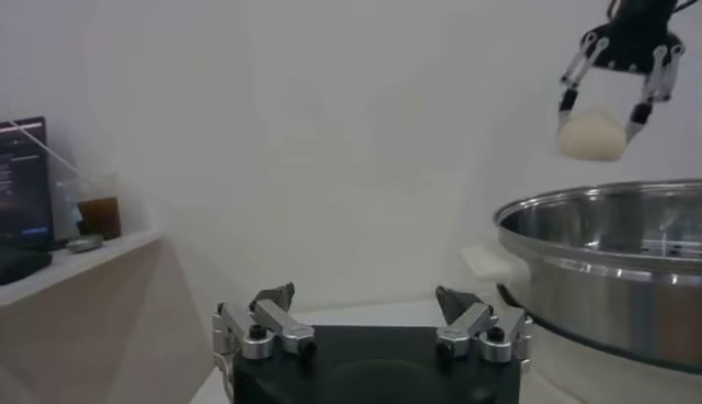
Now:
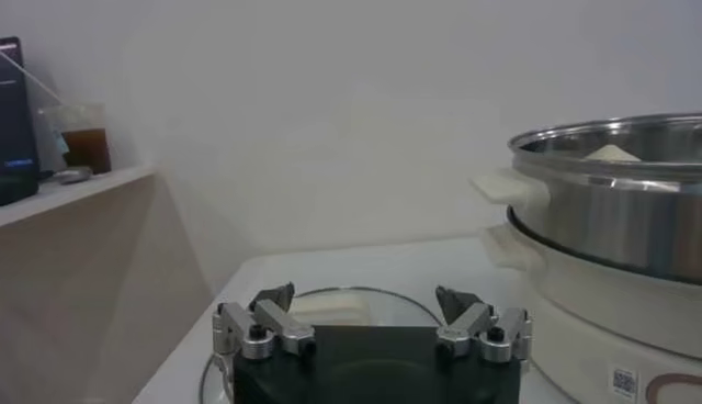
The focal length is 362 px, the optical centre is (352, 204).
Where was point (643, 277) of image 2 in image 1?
[626, 361]
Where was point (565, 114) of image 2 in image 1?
[556, 172]
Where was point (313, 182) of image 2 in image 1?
[315, 243]
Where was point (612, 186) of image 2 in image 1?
[588, 271]
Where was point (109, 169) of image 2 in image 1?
[119, 234]
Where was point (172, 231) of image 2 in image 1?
[178, 293]
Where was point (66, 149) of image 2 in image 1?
[80, 218]
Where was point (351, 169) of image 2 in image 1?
[352, 230]
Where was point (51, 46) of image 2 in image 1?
[72, 123]
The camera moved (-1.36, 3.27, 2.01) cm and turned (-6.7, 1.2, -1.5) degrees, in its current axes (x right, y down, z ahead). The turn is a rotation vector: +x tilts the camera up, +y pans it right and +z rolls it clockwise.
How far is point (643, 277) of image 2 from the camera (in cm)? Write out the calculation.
Same point in image 1: (626, 361)
Lens distortion: small
Without the rotation = (626, 361) rotated by (6.7, -1.2, 1.5) degrees = (600, 318)
Parallax in x = 600 − 643 = -43 px
Pixels from centre = 600 − 352 = 248 px
Depth = (focal length × move right − pixels from centre × move ahead) / parallax = (362 × (-1.36) − 248 × 2.01) / (-43) = (-492.32 − 498.48) / (-43) = -990.8 / (-43) = 23.0 cm
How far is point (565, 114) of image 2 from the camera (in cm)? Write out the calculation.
Same point in image 1: (556, 172)
Lens distortion: small
Without the rotation = (556, 172) rotated by (6.7, -1.2, 1.5) degrees = (551, 135)
Parallax in y = 135 − 114 = 21 px
Pixels from centre = 135 − 204 = -69 px
Depth = (focal length × move down − pixels from centre × move ahead) / parallax = (362 × 3.27 − (-69) × 2.01) / 21 = (1183.74 − (-138.69)) / 21 = 1322.43 / 21 = 63.0 cm
